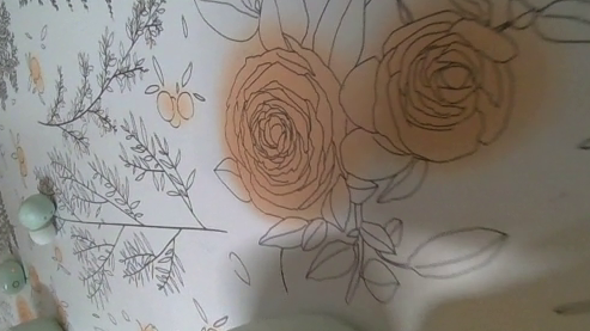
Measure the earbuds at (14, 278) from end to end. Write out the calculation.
Actual span: about 2.2 cm
Opposite edges: (0, 264), (23, 287)
Span in pixels = sqrt((23 - 0)^2 + (287 - 264)^2) = 33 px
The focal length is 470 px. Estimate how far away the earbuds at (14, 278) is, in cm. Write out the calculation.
Depth = focal length * actual span / span in pixels = 470 * 2.2 / 33 = 31.3 cm
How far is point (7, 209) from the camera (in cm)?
29.4
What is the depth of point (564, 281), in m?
0.075
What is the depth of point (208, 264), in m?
0.147
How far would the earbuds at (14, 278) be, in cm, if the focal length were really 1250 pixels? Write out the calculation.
Depth = focal length * actual span / span in pixels = 1250 * 2.2 / 33 = 83.3 cm
